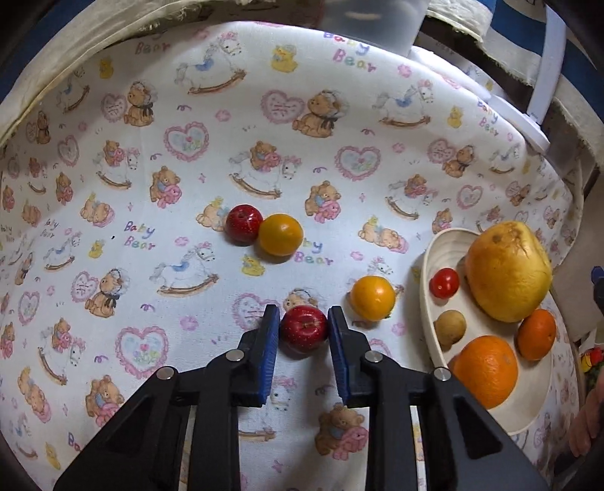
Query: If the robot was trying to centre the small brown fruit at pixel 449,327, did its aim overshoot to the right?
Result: no
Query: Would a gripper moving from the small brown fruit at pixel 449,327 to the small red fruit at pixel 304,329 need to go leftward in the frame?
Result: yes
